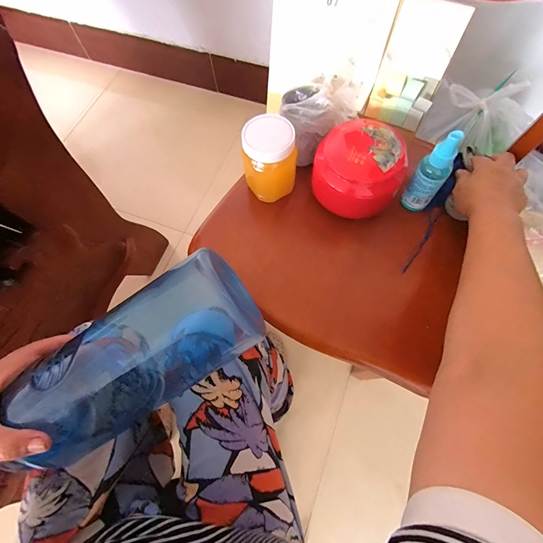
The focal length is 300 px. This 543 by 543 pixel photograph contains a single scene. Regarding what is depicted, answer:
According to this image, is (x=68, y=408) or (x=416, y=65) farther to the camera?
(x=416, y=65)

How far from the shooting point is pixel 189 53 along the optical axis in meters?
1.074

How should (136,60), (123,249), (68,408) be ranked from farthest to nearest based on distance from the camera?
(136,60) → (123,249) → (68,408)

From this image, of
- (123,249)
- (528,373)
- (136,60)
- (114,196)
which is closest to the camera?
(528,373)

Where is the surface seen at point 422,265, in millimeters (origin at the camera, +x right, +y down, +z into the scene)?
(220, -9, 430)

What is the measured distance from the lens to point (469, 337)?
0.269 m

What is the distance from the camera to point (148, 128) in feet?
3.565

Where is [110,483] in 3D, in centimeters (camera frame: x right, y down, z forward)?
(-19.1, 25.2, 35.1)

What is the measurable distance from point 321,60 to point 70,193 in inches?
18.66

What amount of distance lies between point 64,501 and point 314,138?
0.558 meters

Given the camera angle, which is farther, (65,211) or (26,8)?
(26,8)

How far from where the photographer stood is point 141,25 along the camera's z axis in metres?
1.292

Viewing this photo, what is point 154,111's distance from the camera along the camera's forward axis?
1.125 m

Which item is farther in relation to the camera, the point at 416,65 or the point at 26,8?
the point at 26,8

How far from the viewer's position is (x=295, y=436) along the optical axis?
0.748 m

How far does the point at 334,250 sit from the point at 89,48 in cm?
145.3

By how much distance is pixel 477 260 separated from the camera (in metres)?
0.318

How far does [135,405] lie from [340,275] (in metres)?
0.323

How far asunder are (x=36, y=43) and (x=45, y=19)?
139 mm

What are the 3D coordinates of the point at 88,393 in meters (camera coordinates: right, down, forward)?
(-0.194, 0.130, 0.315)

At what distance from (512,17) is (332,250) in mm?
733

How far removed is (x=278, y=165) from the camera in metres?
0.406

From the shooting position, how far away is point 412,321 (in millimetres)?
410
